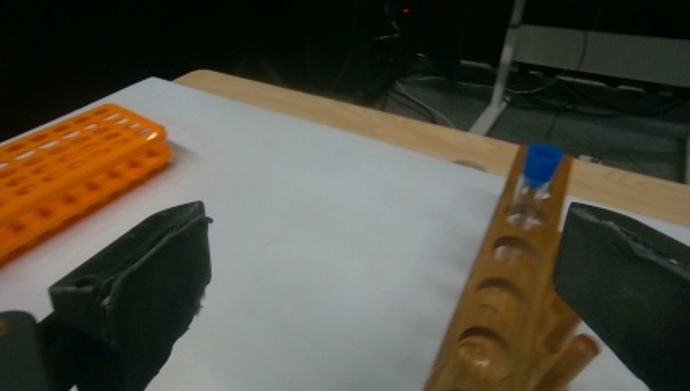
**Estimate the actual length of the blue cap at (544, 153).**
22 mm

